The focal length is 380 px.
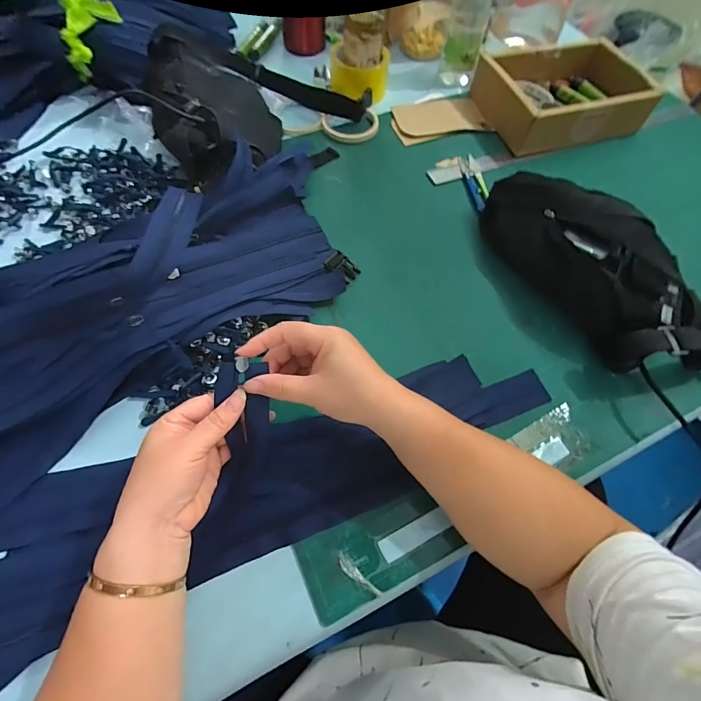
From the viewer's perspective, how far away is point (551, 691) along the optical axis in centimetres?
22.6

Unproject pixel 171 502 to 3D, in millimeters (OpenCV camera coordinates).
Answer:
(-131, 111, 279)

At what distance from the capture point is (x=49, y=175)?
0.53 m

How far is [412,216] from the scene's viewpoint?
0.54 m

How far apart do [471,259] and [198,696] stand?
510mm

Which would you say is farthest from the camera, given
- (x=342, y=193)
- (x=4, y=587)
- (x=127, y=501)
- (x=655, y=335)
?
(x=342, y=193)

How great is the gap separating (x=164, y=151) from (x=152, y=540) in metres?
0.52

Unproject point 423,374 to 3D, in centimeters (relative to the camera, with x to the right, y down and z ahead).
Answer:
(8.2, 2.7, 42.7)

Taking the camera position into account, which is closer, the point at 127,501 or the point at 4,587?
the point at 127,501

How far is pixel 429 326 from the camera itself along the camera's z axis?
1.473 feet

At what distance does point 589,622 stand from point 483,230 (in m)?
0.43

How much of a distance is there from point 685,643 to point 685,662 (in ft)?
0.03

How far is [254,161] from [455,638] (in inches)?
23.86

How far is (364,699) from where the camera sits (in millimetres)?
317

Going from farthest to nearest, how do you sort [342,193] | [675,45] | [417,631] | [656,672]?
[675,45], [342,193], [417,631], [656,672]

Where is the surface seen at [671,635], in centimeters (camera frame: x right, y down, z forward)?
(18.1, 16.1, 21.6)

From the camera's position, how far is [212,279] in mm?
416

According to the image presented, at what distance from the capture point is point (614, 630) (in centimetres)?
23.8

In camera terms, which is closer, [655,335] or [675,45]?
[655,335]

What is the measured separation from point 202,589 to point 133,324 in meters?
0.25

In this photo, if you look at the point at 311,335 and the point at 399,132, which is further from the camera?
the point at 399,132

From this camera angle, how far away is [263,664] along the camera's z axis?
0.30m

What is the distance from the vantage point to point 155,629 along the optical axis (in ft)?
0.87
